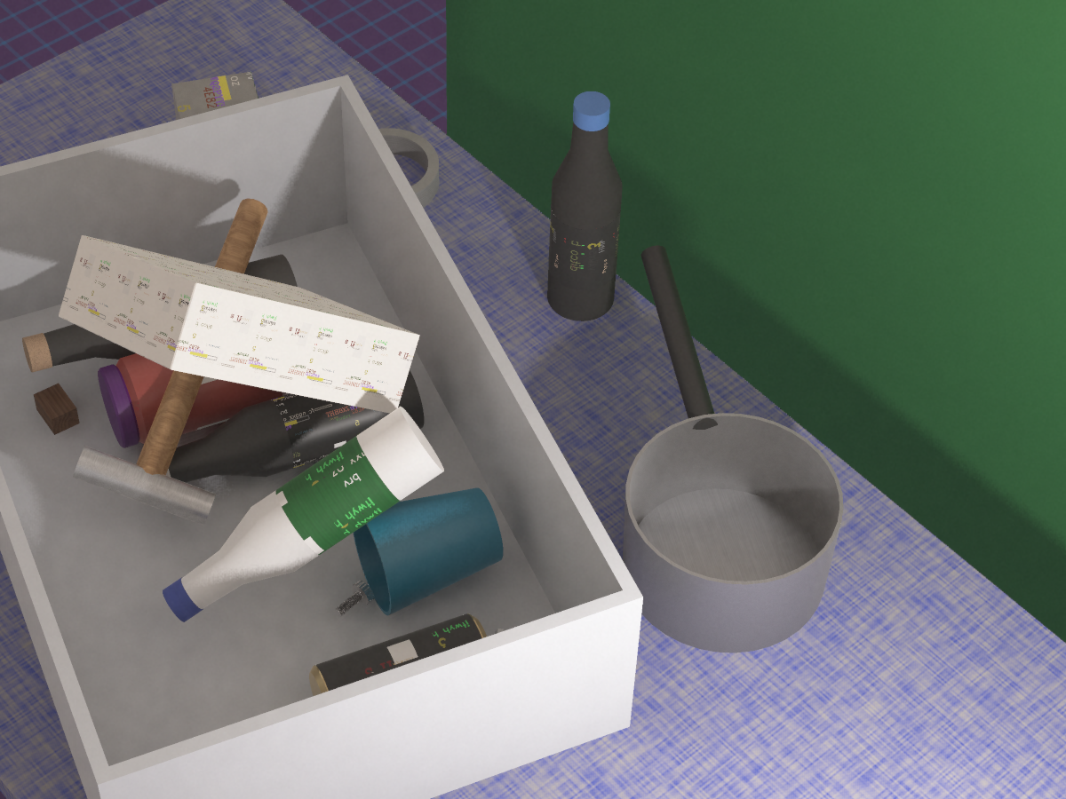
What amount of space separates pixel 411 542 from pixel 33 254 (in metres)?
0.458

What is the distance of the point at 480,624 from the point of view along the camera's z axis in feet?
5.742

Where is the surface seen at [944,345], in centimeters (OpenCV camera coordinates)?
(40.0, -5.2, 222.4)

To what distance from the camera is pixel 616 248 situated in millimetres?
1989

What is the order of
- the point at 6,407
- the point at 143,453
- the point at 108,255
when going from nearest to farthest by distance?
the point at 108,255
the point at 143,453
the point at 6,407

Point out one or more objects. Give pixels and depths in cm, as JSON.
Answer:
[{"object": "pot", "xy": [725, 511], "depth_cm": 188.9}, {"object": "hammer", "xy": [173, 412], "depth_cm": 184.5}]

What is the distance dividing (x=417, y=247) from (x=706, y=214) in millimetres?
615

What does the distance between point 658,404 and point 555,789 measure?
39.3 cm

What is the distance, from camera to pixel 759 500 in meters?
1.898

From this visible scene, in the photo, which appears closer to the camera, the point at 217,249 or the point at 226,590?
the point at 226,590

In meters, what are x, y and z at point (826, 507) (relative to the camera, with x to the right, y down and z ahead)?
(0.234, 0.086, 1.827)

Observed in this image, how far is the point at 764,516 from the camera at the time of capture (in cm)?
188.7

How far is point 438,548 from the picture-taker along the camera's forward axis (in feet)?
5.810

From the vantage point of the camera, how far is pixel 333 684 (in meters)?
1.709

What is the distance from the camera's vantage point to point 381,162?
75.47 inches

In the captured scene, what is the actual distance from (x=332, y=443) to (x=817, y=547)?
40.6 centimetres

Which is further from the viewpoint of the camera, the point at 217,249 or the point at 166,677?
the point at 217,249

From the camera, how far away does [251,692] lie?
5.787 feet
